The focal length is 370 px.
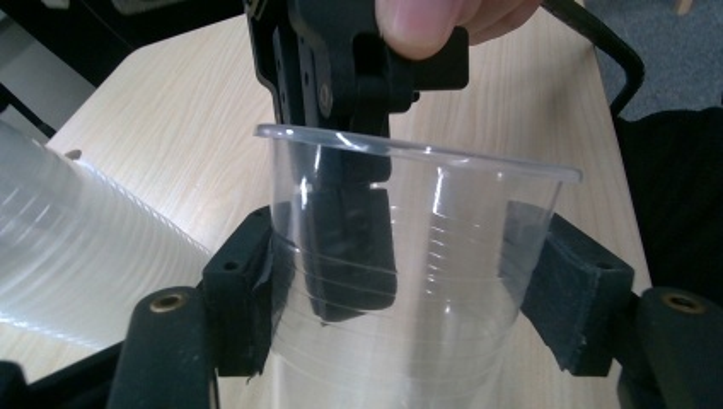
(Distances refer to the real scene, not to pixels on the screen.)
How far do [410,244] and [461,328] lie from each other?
0.066ft

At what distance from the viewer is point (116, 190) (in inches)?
6.58

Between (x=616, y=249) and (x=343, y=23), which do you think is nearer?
(x=343, y=23)

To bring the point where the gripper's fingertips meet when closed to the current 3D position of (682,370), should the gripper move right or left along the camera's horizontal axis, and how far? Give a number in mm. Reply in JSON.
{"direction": "right", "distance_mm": 34}

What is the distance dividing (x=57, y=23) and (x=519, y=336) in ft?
4.903

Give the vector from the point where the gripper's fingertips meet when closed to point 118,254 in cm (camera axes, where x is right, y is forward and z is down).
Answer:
(-11.4, 4.4, 1.4)

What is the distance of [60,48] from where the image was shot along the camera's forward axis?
1138mm

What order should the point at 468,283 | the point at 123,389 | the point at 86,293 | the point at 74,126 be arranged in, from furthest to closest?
the point at 74,126
the point at 86,293
the point at 468,283
the point at 123,389

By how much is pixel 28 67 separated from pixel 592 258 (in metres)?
1.924

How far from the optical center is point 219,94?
376mm

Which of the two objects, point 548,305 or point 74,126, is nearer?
point 548,305

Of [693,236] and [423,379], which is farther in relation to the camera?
[693,236]

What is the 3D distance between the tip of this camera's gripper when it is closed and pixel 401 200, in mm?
52

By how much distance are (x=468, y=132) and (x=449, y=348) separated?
17.9 cm

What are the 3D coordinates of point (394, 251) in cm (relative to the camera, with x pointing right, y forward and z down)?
(0.6, 6.4, 0.8)

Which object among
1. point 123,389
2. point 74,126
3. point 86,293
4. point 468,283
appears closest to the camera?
point 123,389

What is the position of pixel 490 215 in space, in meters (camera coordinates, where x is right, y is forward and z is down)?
(0.022, 0.064, 0.002)

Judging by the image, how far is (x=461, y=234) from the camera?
64 mm

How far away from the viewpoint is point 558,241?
7.7 cm

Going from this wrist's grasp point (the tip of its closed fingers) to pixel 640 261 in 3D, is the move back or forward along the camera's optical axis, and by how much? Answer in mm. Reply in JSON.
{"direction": "forward", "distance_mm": 36}

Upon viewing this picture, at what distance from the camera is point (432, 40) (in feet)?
0.230

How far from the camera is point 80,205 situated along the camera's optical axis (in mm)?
147

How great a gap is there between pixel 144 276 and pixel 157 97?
336 millimetres

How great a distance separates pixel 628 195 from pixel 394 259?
0.516ft

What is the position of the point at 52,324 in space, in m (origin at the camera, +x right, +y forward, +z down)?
(-0.131, 0.155, 0.051)

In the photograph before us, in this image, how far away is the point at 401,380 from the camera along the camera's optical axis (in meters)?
0.071

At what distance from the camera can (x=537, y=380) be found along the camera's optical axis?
0.457 feet
